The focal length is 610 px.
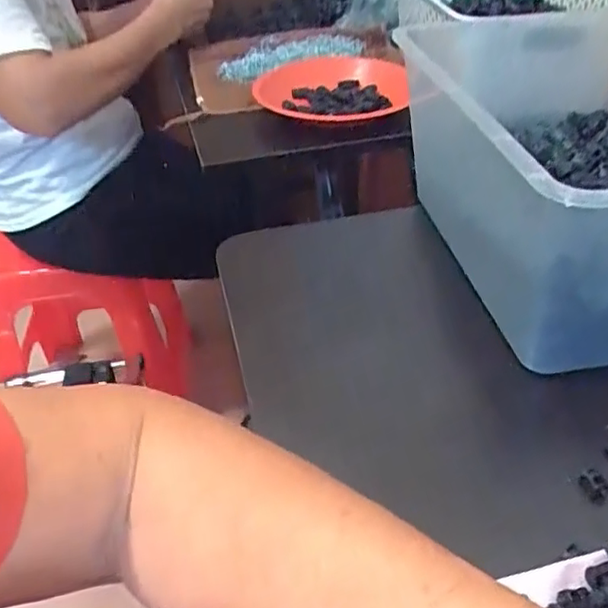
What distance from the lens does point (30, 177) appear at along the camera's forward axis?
90.4 cm

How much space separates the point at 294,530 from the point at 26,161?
82.8 cm

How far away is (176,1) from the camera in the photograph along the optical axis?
917 millimetres

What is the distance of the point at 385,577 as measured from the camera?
0.219 metres

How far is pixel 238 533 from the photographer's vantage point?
23.7cm

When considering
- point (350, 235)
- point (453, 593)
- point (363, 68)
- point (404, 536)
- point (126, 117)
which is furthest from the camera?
point (126, 117)

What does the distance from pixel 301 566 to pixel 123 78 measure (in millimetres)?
718

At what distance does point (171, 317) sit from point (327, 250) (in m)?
0.979

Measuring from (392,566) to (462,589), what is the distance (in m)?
0.025

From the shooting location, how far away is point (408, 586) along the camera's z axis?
0.705 feet

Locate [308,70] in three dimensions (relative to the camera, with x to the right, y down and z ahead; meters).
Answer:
(0.006, -0.323, 0.843)

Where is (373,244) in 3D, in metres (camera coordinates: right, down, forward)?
(0.065, -0.055, 0.565)

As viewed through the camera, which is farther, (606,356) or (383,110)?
(383,110)

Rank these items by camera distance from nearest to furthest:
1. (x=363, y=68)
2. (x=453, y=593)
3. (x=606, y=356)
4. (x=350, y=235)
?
(x=453, y=593) < (x=606, y=356) < (x=350, y=235) < (x=363, y=68)

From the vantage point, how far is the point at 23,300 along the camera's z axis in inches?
40.78

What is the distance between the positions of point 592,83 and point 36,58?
615mm

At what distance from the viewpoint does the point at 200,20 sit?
3.255 feet

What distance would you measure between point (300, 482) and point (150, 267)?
80.9 centimetres

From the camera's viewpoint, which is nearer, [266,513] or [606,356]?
[266,513]

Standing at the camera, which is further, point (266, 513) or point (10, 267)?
point (10, 267)

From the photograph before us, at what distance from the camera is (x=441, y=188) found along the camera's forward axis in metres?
0.492

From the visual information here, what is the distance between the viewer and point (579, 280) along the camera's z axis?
1.077 feet

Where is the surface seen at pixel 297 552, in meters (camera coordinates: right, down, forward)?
(-0.002, 0.094, 0.230)
